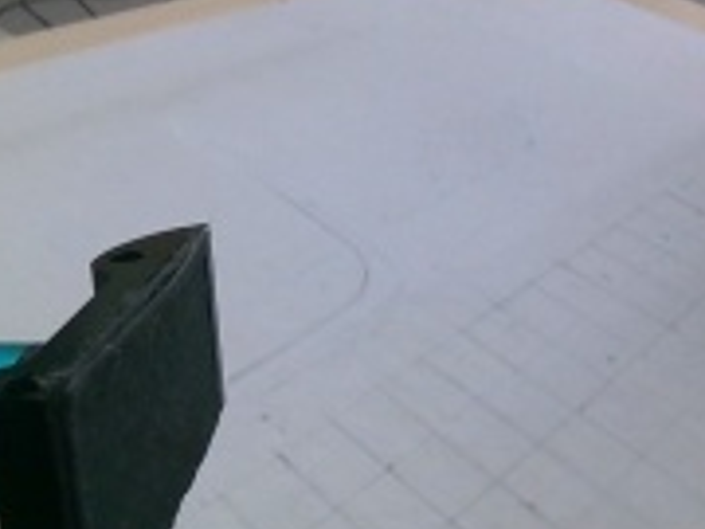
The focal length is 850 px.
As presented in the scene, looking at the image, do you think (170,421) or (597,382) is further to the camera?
(597,382)

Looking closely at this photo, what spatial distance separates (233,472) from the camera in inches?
9.41

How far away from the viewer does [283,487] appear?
0.236 metres

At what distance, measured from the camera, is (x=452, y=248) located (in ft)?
1.062

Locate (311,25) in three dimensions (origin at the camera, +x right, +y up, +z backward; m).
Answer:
(-0.022, 0.135, -0.481)

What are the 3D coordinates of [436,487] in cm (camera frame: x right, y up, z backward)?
(2.4, -6.2, -23.7)

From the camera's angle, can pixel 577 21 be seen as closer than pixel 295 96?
No

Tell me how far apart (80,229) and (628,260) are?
20.7cm

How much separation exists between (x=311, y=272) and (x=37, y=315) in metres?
0.091

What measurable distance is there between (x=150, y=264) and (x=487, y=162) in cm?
29.7

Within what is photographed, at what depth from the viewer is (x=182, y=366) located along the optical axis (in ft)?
0.307

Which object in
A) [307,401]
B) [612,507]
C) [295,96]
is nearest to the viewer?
[612,507]

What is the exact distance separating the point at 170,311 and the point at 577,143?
13.21 inches

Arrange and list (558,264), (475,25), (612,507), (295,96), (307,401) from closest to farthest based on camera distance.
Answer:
(612,507)
(307,401)
(558,264)
(295,96)
(475,25)

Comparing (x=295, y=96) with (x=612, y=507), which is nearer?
(x=612, y=507)

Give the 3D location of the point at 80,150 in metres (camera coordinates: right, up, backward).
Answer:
(-0.112, 0.047, -0.364)

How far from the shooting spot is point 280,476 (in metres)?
0.239

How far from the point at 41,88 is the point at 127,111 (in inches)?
1.80

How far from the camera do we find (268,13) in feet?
1.606

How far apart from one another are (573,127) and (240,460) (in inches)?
9.76

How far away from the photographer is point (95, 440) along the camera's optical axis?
0.073 metres

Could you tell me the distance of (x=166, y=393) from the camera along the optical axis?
0.293 feet

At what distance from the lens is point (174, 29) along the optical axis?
46.6 cm
